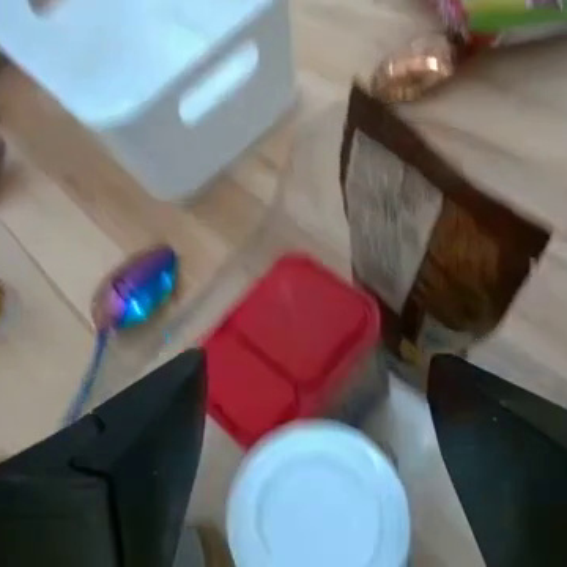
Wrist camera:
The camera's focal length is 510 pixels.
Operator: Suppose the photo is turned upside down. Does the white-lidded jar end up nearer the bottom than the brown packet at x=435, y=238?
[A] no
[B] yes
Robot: A
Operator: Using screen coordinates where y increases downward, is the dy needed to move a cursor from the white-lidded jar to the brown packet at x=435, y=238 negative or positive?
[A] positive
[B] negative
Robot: B
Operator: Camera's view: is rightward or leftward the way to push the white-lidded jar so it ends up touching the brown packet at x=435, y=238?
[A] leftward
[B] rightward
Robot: B
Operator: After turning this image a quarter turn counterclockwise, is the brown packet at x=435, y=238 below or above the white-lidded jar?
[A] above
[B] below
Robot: A
